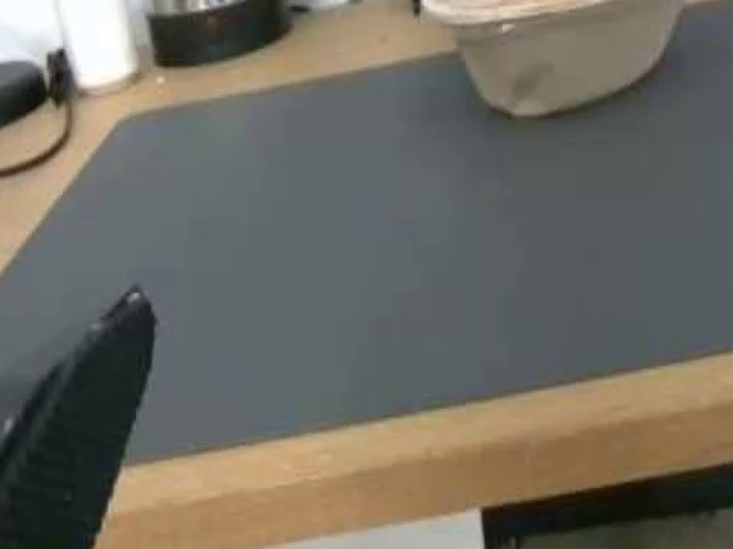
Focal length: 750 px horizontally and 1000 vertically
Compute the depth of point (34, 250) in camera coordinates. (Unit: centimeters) Roughly 44.1 centimeters.
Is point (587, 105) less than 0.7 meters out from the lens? yes
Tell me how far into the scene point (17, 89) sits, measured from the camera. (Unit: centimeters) The depth is 69.9 centimeters.
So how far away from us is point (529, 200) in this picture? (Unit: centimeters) Depth: 38.2 centimeters.
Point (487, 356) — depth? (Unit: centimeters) Looks like 28.4 centimeters.
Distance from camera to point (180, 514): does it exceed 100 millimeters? yes
